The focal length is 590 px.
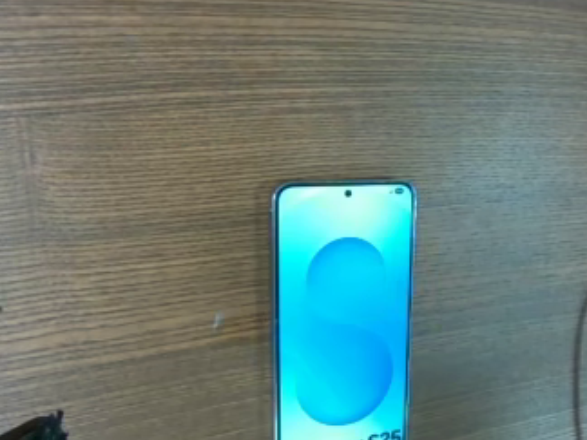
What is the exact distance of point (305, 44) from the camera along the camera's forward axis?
0.868 feet

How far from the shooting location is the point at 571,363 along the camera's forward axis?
0.34 m

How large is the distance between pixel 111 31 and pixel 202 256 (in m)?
0.10

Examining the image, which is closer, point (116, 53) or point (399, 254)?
point (116, 53)

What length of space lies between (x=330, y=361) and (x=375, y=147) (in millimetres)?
105

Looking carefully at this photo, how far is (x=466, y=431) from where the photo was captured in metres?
0.32

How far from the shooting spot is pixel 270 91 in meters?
0.26

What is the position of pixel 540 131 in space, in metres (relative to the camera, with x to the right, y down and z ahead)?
(0.135, -0.048, 0.310)

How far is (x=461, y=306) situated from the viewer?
30.9 centimetres

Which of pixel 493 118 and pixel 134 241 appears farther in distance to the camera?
pixel 493 118

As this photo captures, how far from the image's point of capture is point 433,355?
0.31 meters

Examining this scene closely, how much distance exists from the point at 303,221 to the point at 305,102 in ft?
0.18

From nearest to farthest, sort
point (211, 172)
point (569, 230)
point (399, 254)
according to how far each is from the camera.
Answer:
point (211, 172) < point (399, 254) < point (569, 230)

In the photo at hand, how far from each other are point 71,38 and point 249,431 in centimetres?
18.7

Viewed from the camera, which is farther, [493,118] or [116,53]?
[493,118]

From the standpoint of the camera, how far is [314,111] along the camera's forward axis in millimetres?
270

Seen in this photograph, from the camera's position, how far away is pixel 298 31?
0.863ft

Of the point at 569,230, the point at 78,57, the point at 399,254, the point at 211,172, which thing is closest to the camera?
the point at 78,57

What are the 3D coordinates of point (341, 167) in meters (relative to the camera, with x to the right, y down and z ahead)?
(0.023, -0.024, 0.277)

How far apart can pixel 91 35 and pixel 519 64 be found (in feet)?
0.67

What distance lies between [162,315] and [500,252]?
0.588 feet

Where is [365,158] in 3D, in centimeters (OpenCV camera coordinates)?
(3.5, -2.9, 28.0)

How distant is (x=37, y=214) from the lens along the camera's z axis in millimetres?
241
